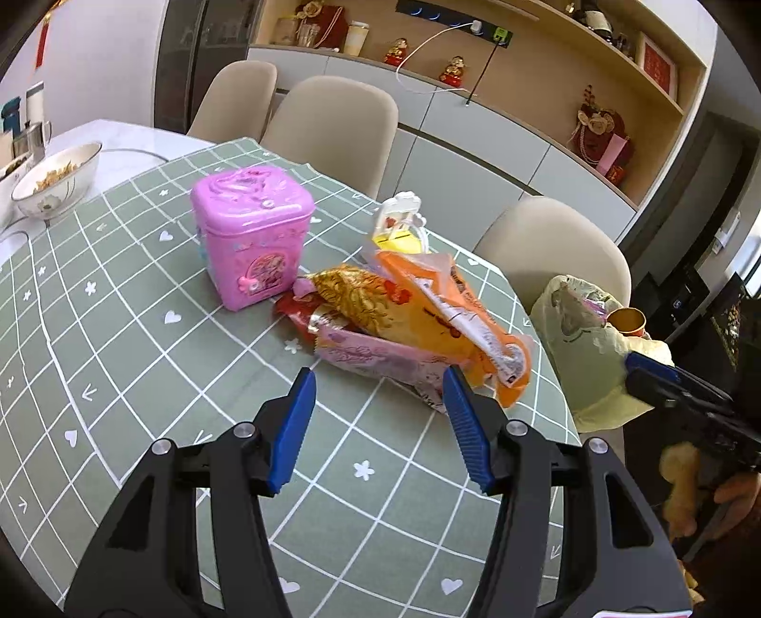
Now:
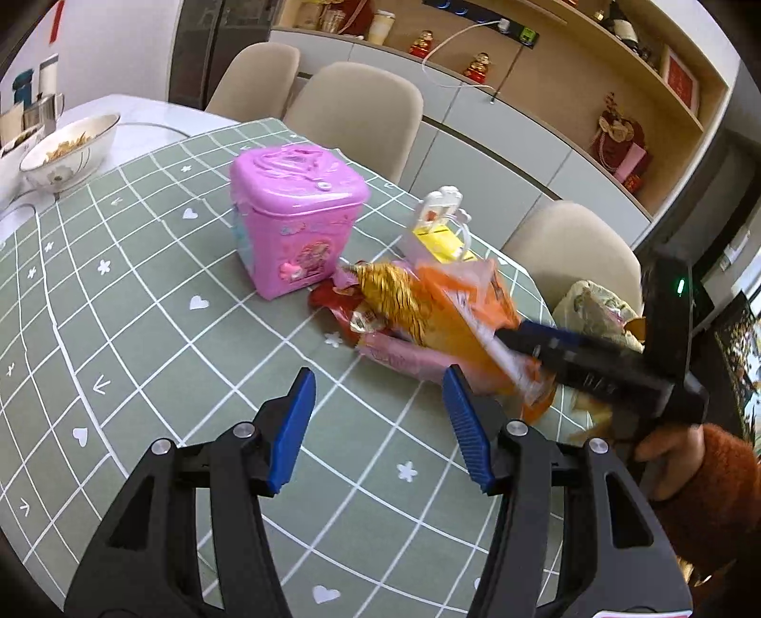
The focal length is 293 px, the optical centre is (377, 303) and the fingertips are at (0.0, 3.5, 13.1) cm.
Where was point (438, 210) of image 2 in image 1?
[397, 217]
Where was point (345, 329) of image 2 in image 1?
[303, 333]
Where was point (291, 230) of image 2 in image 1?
[241, 247]
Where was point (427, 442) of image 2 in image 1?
[384, 441]
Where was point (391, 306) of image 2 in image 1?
[347, 307]
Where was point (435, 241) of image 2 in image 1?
[396, 247]
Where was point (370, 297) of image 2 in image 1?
[329, 301]
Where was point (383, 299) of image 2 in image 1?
[339, 301]
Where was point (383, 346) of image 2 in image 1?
[341, 346]
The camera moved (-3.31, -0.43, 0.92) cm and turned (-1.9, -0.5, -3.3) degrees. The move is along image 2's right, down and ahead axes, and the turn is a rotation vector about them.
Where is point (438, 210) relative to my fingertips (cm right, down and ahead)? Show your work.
Same point in image 1: (397, 217)
Lens distortion: too large to triangulate
Estimated depth ≈ 26.9 cm
Right of the camera ≈ 5.9 cm
Down from the camera ≈ -9.0 cm
From the fingertips = (right, down, depth) - fingertips = (5.9, -9.0, 26.9) - (0.0, 3.5, 13.1) = (5.9, -12.5, 13.8) cm
Would the fingertips close on that exact spot? no
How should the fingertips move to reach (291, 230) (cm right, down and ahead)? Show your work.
Same point in image 1: (241, 247)
Lens distortion: too large to triangulate
Estimated depth ≈ 16.1 cm
Right of the camera ≈ -5.0 cm
Down from the camera ≈ -4.2 cm
From the fingertips = (right, down, depth) - fingertips = (-5.0, -4.2, 16.1) - (0.0, 3.5, 13.1) = (-5.0, -7.7, 3.0) cm
Would the fingertips close on that exact spot? no
